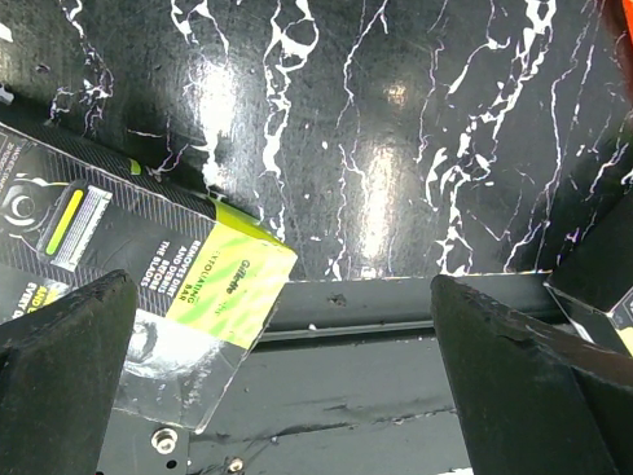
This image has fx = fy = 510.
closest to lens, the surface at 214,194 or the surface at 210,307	The surface at 210,307.
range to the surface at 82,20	0.214 m.
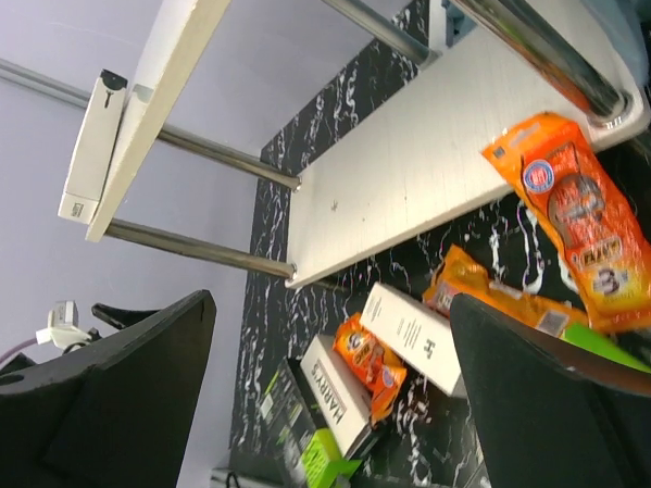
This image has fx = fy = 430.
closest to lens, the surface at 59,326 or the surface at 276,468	The surface at 59,326.
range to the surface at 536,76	0.369 m.
